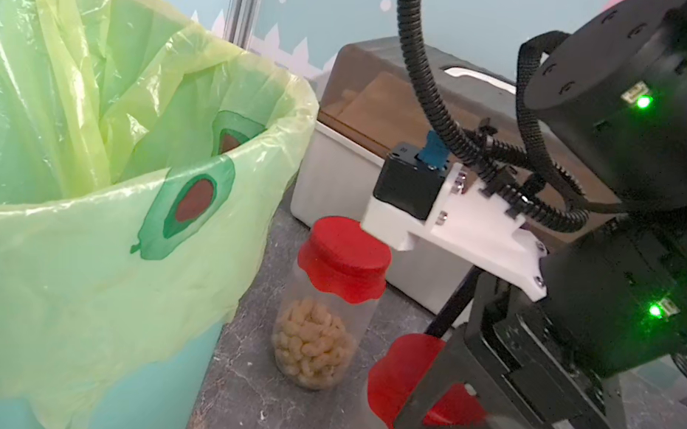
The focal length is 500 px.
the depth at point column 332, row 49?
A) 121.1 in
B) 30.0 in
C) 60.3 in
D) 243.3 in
B
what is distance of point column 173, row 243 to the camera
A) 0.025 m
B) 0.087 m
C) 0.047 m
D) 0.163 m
D
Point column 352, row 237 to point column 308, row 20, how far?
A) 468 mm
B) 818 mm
A
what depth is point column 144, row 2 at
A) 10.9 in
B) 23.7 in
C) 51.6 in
A
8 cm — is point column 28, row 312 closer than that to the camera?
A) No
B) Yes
A
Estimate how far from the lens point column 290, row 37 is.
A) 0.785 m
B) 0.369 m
A
